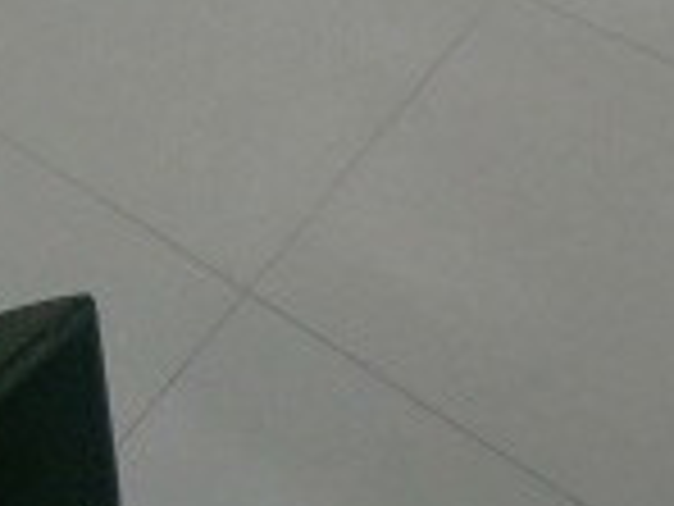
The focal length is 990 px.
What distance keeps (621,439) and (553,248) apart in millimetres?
41

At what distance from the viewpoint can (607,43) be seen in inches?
8.44

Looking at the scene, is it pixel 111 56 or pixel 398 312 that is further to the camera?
pixel 111 56

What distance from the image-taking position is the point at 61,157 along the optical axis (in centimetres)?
22.8

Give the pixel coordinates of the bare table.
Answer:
(671, 75)

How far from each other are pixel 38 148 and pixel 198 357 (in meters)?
0.066

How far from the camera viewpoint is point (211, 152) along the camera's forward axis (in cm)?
22.1

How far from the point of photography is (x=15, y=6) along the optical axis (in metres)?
0.252

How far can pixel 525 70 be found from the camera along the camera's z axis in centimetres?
21.5

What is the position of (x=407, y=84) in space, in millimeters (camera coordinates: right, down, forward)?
(16, -37, 219)

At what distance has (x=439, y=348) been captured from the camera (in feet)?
0.620

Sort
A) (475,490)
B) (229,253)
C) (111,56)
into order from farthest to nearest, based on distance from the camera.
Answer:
(111,56)
(229,253)
(475,490)

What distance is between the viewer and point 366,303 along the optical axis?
0.196m

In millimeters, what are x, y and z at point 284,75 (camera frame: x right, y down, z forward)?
(-11, -40, 227)

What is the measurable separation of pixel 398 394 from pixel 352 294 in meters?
0.023

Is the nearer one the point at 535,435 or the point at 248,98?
the point at 535,435

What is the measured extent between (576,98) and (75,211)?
109 millimetres

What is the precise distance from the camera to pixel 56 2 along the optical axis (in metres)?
0.250
